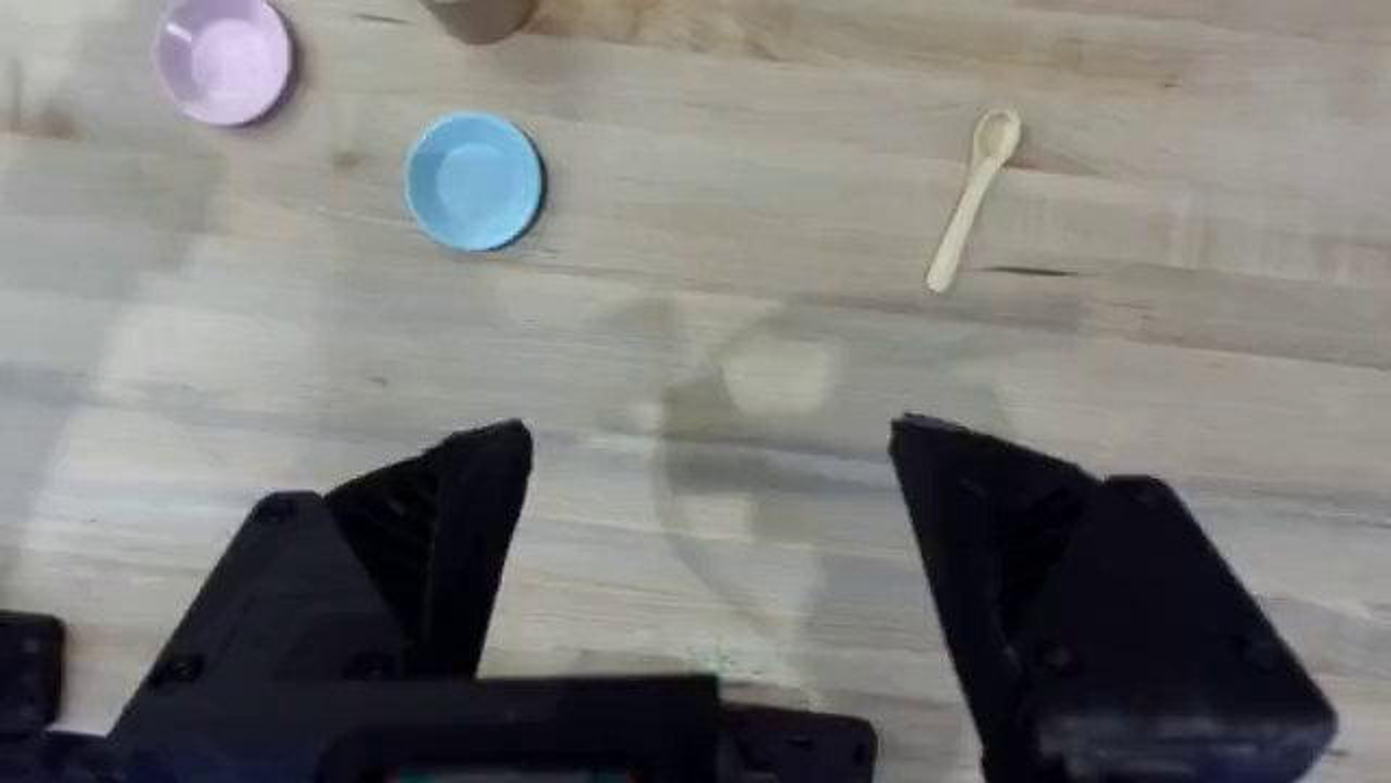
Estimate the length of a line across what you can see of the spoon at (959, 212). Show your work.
True size ~ 10.9 cm
Endpoints: (926, 282), (1009, 110)
Apparent size = sqrt((1009 - 926)**2 + (282 - 110)**2) = 191 px
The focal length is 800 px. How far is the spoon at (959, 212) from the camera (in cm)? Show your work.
Distance = focal length * true size / apparent size = 800 * 10.9 / 191 = 45.7 cm
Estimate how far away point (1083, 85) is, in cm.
45.8
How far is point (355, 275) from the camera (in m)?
0.471
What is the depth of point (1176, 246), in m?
0.461
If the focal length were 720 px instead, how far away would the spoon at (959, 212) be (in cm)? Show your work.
Distance = focal length * true size / apparent size = 720 * 10.9 / 191 = 41.1 cm
